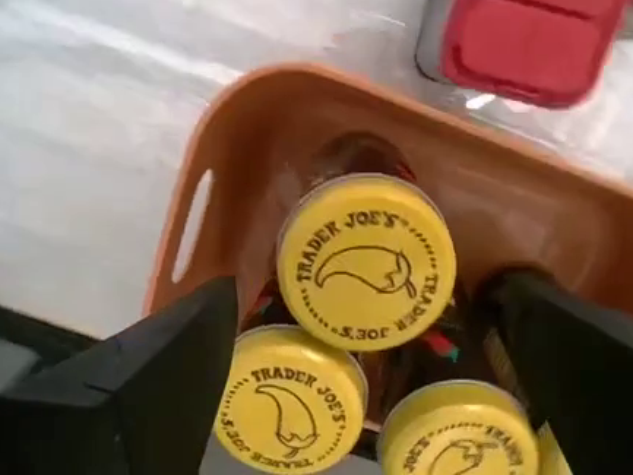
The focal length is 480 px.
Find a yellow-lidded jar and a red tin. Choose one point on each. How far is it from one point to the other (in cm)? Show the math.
Yellow-lidded jar: pixel (366, 259), depth ≈ 13.1 cm
Red tin: pixel (543, 15), depth ≈ 13.7 cm
Difference in the image plane ≈ 8.7 cm
Depth difference = 13.7 - 13.1 = 0.6 cm
Total distance = sqrt(difference in the image plane^2 + depth difference^2) = sqrt(8.7^2 + 0.6^2) = 8.7 cm
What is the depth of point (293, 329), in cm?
14.5
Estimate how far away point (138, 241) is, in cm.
25.7
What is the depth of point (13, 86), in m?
0.23
